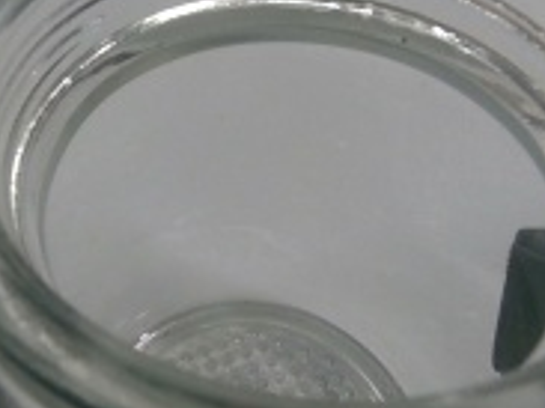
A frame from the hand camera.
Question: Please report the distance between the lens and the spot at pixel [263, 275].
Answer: About 166 mm.

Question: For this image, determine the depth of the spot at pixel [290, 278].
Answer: About 167 mm.

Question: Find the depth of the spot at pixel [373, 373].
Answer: About 144 mm.

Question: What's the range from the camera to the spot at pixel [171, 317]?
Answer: About 154 mm.

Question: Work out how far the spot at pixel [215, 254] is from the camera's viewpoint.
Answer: About 168 mm.

